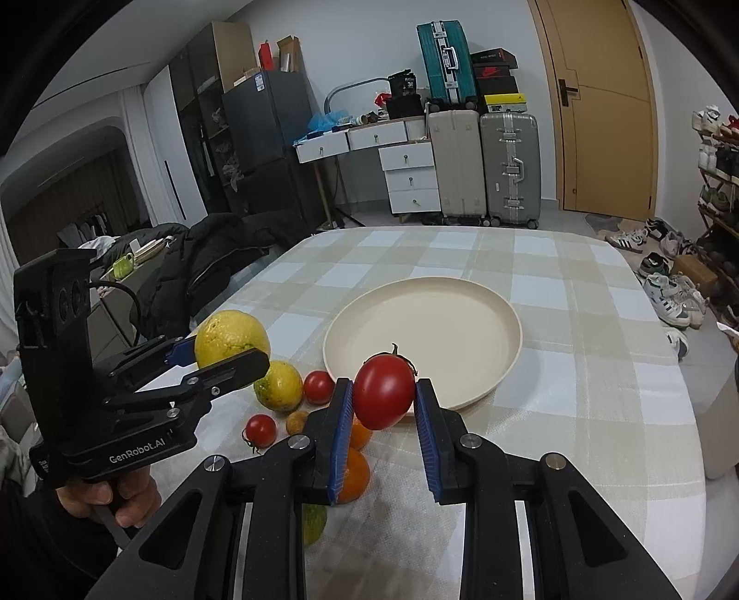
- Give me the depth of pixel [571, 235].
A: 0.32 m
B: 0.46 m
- B
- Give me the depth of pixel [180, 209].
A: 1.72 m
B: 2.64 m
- B
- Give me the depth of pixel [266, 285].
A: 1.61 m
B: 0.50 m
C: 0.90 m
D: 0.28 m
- B
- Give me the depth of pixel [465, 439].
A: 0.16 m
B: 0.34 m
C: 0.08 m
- C
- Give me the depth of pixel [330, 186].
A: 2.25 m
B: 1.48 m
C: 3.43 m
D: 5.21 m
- A
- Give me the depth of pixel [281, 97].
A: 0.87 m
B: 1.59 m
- B
